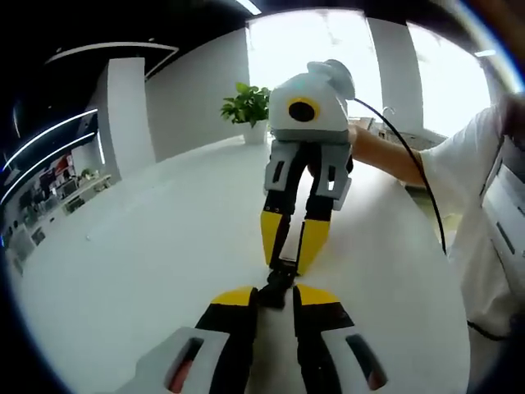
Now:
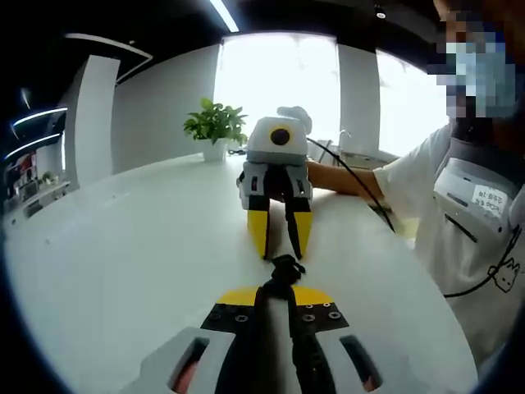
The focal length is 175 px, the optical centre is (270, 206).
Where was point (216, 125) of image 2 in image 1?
[253, 107]
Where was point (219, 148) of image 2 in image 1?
[259, 131]
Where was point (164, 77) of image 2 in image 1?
[195, 66]
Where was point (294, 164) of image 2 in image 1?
moved
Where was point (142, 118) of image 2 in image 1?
[179, 107]
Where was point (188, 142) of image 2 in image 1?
[227, 126]
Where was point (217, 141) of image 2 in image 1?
[257, 124]
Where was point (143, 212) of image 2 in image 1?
[178, 204]
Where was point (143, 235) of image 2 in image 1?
[175, 229]
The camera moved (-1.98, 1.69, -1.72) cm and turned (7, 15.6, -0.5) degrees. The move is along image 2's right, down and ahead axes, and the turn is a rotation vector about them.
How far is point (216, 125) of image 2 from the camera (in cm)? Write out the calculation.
In image 1: (253, 107)
Lens distortion: too large to triangulate
Depth: about 83.8 cm
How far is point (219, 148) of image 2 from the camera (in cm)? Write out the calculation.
In image 1: (259, 131)
Lens distortion: too large to triangulate
Depth: about 89.0 cm
